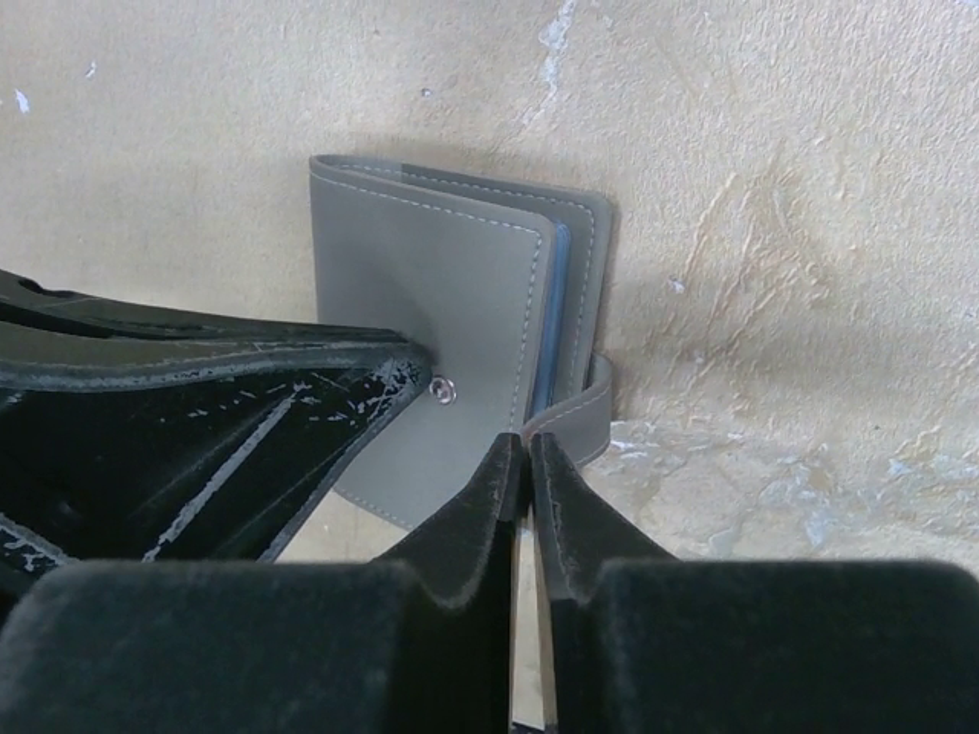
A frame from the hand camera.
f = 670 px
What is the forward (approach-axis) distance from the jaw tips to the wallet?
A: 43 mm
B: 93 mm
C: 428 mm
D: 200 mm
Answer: A
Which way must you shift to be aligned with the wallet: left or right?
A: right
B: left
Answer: B
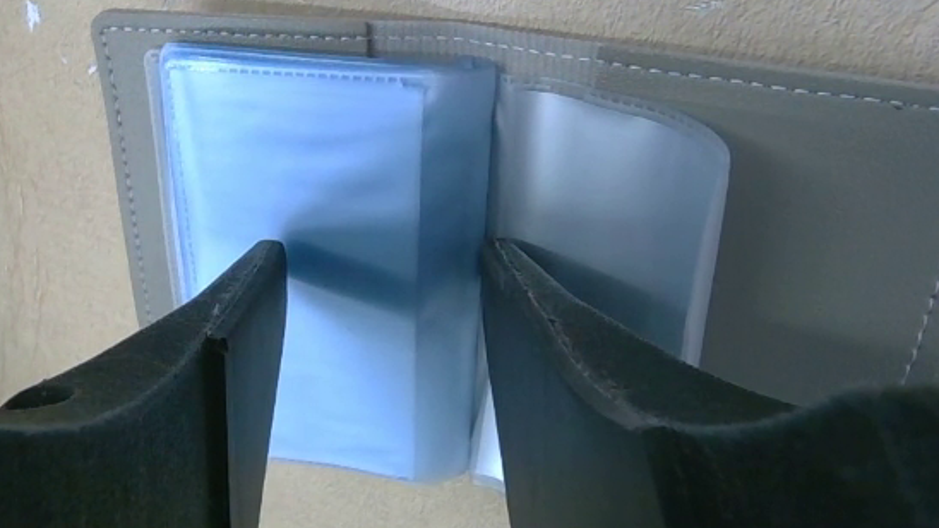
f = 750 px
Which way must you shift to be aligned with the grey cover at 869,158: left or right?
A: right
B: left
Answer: A
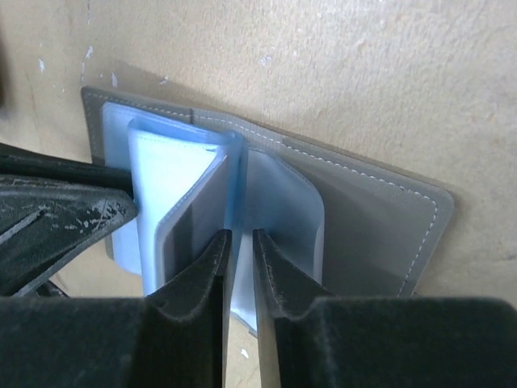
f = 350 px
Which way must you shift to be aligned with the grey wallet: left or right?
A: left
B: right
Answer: B
